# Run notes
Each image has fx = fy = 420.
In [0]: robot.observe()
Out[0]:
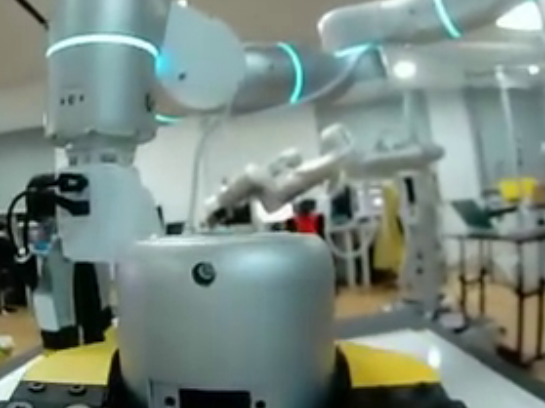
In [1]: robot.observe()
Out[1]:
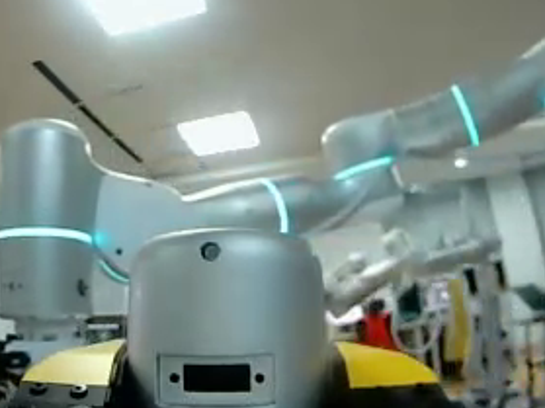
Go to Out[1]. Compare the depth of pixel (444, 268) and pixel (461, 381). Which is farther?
pixel (461, 381)
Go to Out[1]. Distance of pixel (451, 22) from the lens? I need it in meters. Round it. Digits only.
2.4
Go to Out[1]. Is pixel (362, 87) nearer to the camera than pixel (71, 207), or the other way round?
pixel (71, 207)
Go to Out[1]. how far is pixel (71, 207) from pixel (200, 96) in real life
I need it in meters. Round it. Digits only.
2.8
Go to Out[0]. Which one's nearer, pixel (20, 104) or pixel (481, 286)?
pixel (481, 286)
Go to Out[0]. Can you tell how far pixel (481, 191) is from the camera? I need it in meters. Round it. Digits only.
4.7
